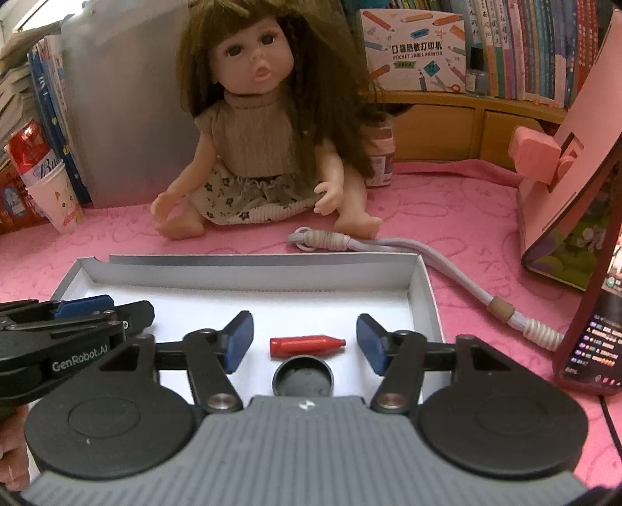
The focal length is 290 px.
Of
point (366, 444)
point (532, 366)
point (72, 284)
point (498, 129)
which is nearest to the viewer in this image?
point (366, 444)

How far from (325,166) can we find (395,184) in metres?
0.104

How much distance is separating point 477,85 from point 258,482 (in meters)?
0.374

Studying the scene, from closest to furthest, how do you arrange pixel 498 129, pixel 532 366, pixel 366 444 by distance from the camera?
pixel 366 444 < pixel 532 366 < pixel 498 129

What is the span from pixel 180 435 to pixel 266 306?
157 millimetres

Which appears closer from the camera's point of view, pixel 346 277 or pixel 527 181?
pixel 346 277

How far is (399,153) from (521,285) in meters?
0.202

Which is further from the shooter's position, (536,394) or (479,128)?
(479,128)

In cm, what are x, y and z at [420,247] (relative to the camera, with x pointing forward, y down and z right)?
(21.0, 0.0, 8.6)

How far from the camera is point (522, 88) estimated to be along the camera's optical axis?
257 mm

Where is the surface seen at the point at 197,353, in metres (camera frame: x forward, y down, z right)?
(0.079, 0.032, -0.033)

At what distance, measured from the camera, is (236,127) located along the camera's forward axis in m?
0.240

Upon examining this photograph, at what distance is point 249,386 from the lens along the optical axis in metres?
0.157

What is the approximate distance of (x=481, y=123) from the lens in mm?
275

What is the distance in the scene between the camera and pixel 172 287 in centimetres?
22.0

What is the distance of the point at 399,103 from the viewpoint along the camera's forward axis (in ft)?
0.933

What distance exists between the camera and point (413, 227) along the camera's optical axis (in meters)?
0.249

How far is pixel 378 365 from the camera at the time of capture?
3.94 inches

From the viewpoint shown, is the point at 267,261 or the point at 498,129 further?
the point at 498,129

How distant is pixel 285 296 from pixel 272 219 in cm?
8.9

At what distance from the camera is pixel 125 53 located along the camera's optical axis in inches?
10.03

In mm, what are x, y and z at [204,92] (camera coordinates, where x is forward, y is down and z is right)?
(223, -140, -93)

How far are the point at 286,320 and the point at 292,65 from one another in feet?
0.645
